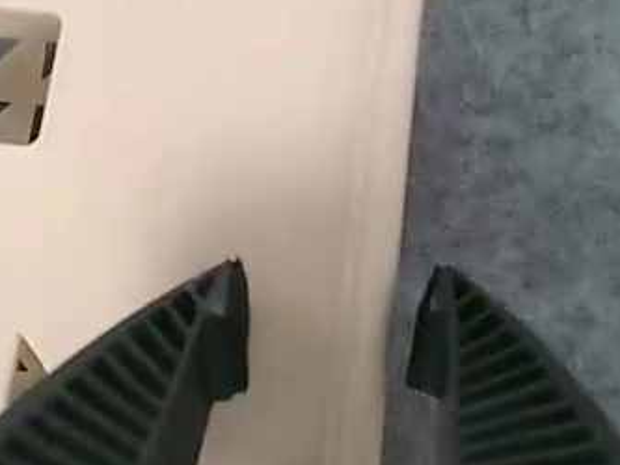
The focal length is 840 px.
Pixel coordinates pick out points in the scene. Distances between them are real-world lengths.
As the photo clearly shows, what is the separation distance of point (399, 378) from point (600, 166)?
0.061 metres

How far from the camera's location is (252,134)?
0.141m

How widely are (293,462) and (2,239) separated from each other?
0.194 feet

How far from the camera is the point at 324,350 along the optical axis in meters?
0.139

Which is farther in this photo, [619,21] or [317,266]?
[619,21]

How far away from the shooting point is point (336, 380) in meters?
0.138

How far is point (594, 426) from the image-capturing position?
0.099m

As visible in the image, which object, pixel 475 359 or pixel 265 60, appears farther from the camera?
pixel 265 60

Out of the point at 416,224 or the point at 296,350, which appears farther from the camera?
the point at 416,224

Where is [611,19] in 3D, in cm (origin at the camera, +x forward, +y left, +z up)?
(17.9, -6.4, 4.5)

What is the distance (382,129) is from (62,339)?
0.063m

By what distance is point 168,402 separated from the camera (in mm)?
102

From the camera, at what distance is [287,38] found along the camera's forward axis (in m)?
0.143

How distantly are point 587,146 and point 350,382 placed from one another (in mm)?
78

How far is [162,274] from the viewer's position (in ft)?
0.456

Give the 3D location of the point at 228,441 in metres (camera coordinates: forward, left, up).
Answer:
(0.138, 0.013, -0.033)

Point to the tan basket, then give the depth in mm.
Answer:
[153, 140], 140 mm

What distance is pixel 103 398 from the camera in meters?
0.101
